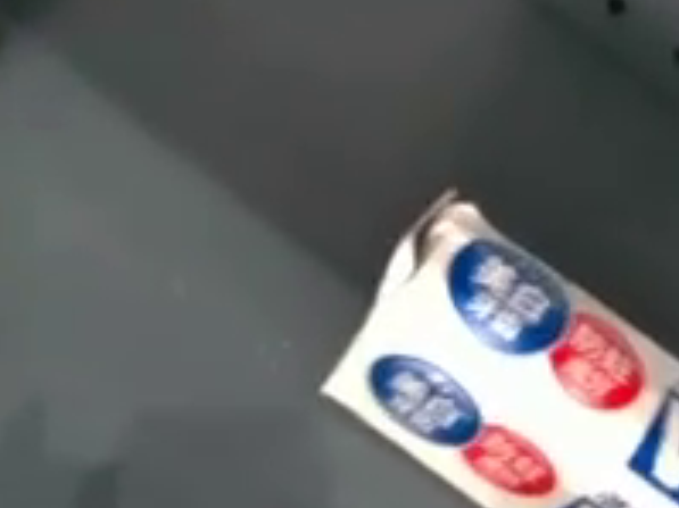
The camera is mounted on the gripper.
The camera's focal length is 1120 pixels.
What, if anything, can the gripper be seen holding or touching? No gripper is visible in the photo, so it can't be seen holding or touching anything.
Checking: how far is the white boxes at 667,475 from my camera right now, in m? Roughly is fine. 0.22m.
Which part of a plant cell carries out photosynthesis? Photosynthesis takes place in the chloroplasts.
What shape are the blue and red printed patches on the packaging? Oval
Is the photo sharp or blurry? Rather blurry
